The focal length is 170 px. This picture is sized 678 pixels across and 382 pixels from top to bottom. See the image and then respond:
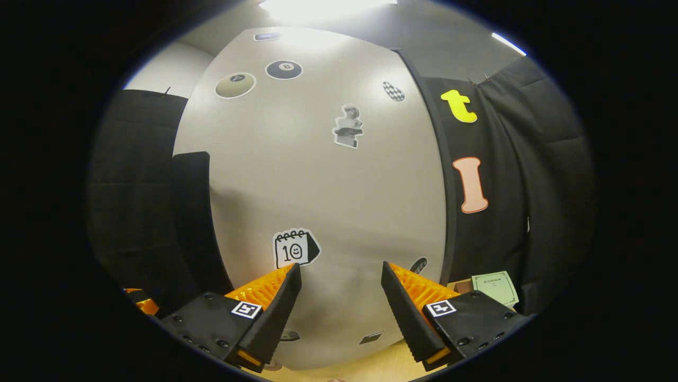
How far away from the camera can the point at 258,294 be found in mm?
83

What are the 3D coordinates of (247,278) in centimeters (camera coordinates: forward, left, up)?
(11.7, 8.2, -8.5)

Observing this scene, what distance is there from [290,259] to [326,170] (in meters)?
0.100

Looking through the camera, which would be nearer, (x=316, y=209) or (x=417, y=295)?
(x=417, y=295)

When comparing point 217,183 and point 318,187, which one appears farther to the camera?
point 318,187

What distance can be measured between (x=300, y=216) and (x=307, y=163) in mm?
55

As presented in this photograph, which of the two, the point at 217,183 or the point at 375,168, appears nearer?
the point at 217,183

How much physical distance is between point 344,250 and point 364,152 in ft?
0.393

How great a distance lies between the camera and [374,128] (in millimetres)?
188

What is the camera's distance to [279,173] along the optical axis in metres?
0.139

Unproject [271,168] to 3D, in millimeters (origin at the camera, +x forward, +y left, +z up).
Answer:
(137, 59, 26)

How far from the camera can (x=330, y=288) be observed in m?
0.149

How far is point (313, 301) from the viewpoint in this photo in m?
0.139

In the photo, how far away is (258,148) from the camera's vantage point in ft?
0.432

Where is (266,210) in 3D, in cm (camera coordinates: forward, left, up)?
(13.2, 6.2, -1.5)

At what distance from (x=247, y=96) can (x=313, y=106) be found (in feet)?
0.244

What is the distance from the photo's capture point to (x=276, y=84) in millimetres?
140

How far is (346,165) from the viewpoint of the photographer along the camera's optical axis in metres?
0.169

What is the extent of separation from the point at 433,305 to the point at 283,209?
13.5 cm

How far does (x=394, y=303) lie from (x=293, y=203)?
12.4 centimetres

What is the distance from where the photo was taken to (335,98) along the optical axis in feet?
0.554
